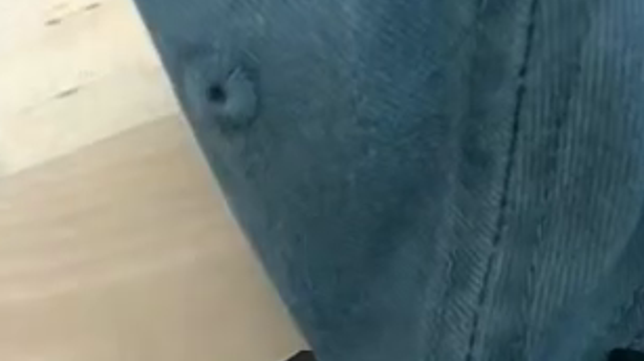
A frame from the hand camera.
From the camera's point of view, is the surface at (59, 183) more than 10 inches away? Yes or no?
No.
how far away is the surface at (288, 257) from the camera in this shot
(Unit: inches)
3.5 inches.
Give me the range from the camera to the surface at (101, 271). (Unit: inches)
4.1 inches.
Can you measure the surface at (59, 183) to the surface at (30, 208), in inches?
0.2 inches.
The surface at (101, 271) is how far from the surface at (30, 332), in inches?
0.5 inches.
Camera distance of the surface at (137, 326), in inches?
4.0 inches.
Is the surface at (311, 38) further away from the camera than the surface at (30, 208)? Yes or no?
No.
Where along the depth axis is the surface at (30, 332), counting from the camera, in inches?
4.0 inches.
